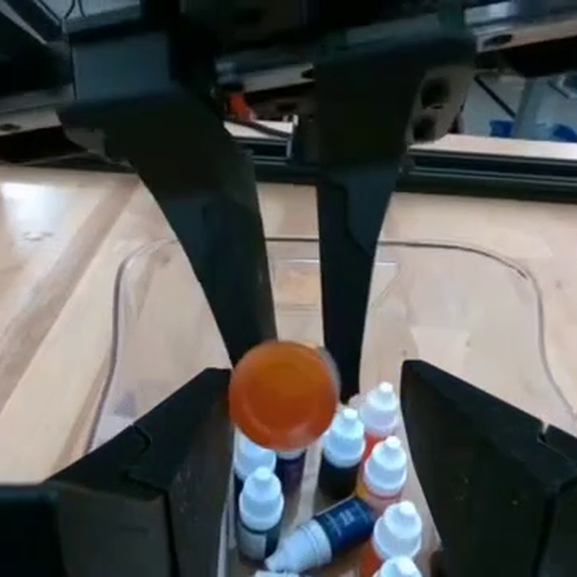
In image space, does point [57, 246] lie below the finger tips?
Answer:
no
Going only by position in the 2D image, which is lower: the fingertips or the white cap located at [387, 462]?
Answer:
the white cap located at [387, 462]
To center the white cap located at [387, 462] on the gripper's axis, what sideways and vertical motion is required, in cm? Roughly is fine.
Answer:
4 cm right and 8 cm down
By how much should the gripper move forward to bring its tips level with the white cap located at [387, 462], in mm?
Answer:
approx. 73 mm
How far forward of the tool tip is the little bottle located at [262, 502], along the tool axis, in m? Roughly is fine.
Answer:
approx. 0.06 m
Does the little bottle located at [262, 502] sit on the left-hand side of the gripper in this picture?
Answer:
yes
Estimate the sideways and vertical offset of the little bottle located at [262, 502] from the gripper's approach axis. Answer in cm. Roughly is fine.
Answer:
1 cm left and 9 cm down
